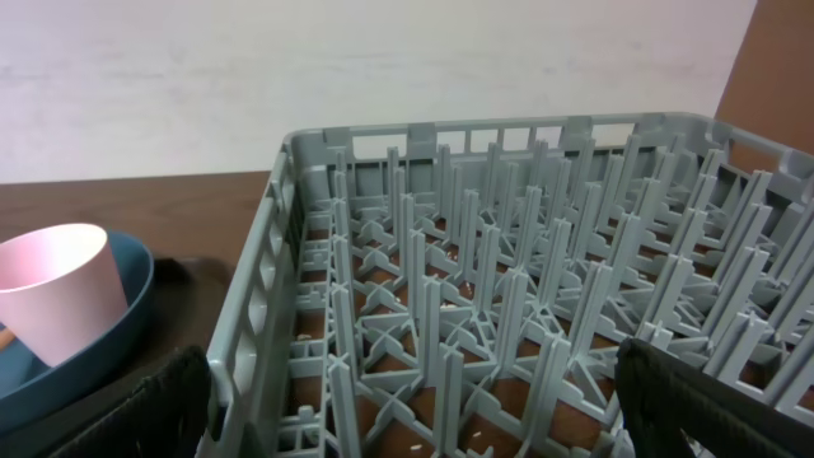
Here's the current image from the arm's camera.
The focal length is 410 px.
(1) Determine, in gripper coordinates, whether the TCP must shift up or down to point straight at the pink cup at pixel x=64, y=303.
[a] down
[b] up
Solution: [a]
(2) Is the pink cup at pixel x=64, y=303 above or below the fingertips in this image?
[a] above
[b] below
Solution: [a]
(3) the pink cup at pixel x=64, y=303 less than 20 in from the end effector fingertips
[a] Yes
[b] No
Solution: [a]
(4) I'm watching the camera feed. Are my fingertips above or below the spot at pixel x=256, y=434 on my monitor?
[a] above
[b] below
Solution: [a]
